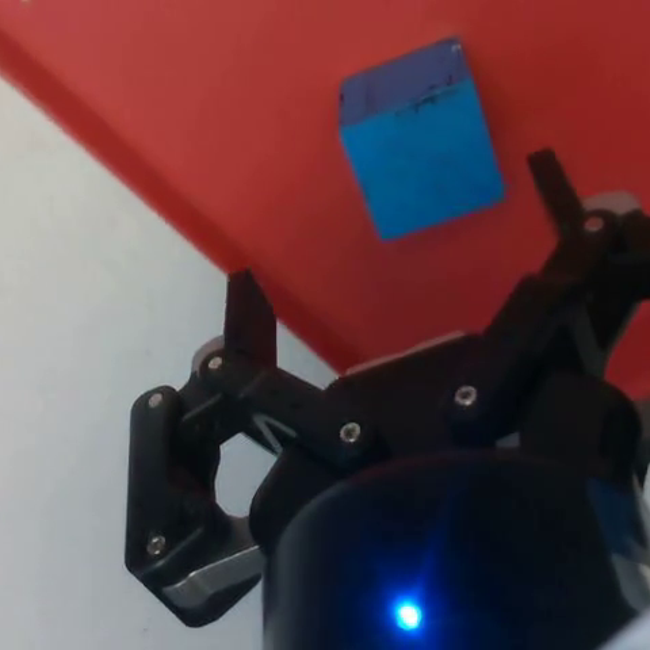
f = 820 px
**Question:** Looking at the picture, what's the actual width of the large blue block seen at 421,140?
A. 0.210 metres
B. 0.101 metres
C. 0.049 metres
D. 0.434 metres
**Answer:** C. 0.049 metres

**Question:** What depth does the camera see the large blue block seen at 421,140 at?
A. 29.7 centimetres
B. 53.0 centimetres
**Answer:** A. 29.7 centimetres

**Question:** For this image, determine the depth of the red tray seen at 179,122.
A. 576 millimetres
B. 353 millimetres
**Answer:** B. 353 millimetres

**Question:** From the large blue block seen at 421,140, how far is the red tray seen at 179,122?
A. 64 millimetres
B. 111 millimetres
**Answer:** B. 111 millimetres

